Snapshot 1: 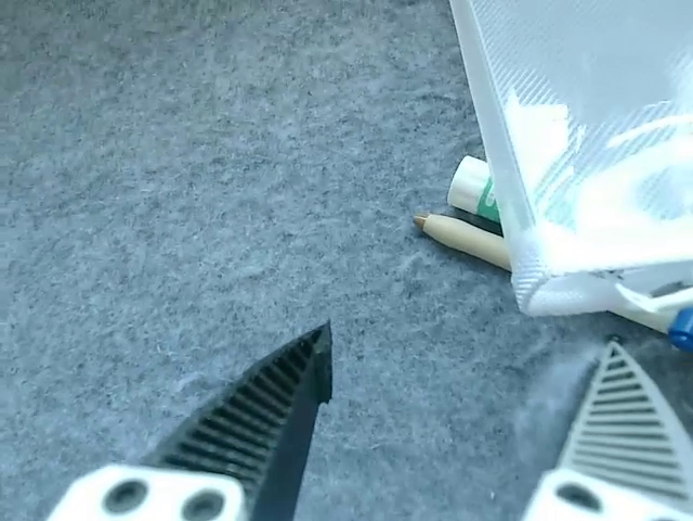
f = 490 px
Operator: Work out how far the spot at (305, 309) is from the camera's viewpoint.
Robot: Approximately 19.9 cm.
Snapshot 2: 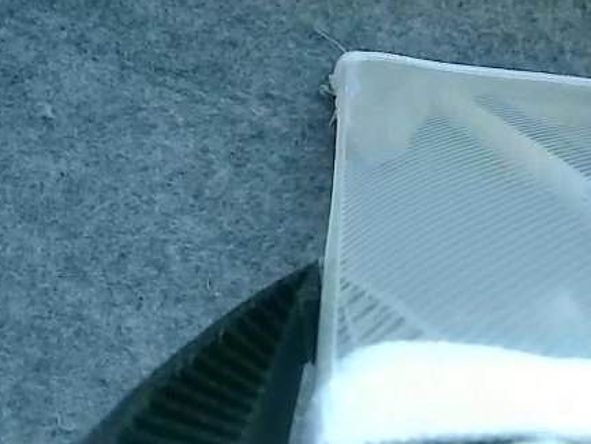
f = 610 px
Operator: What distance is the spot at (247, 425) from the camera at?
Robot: Approximately 9.5 cm.
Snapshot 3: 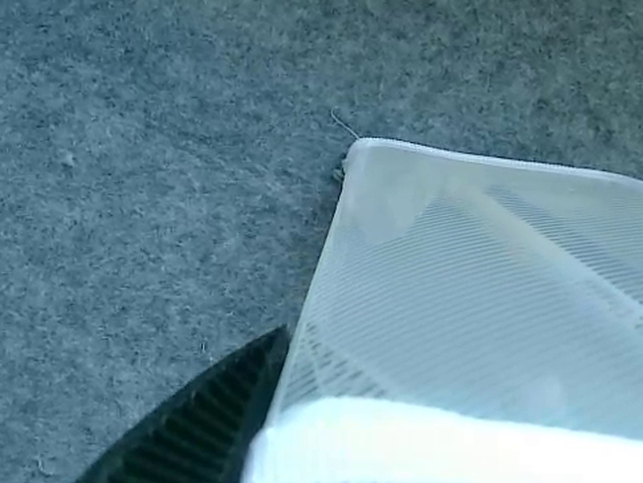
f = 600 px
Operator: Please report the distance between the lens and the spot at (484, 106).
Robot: Approximately 28.0 cm.
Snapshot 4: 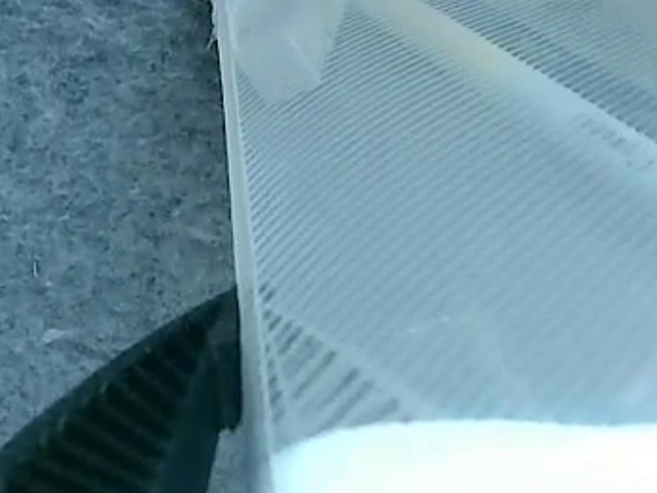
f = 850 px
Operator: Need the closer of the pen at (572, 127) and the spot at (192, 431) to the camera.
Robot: The spot at (192, 431).
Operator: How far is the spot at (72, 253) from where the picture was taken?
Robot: Approximately 25.7 cm.
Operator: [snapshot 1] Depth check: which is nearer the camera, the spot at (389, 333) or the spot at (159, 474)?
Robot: The spot at (159, 474).
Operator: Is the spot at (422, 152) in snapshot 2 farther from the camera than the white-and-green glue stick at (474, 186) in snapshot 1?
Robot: Yes.
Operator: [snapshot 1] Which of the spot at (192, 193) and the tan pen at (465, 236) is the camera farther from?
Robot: The spot at (192, 193).
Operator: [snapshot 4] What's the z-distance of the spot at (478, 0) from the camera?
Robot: Approximately 25.3 cm.
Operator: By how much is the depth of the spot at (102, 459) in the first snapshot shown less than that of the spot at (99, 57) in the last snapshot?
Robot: 5.6 cm.
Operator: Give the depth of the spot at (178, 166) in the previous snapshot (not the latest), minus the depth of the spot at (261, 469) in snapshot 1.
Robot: 18.6 cm.
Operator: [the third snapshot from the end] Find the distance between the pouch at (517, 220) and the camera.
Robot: Approximately 24.5 cm.
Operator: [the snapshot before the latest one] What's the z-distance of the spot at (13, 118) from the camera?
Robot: Approximately 26.8 cm.
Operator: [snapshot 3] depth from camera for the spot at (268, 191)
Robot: Approximately 27.0 cm.
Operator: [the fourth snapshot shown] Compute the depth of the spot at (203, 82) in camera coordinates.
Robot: Approximately 25.8 cm.
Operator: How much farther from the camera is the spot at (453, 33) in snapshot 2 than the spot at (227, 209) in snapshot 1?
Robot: 4.5 cm.
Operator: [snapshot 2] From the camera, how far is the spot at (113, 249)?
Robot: Approximately 27.3 cm.
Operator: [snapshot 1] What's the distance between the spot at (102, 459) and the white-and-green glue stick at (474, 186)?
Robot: Approximately 18.3 cm.
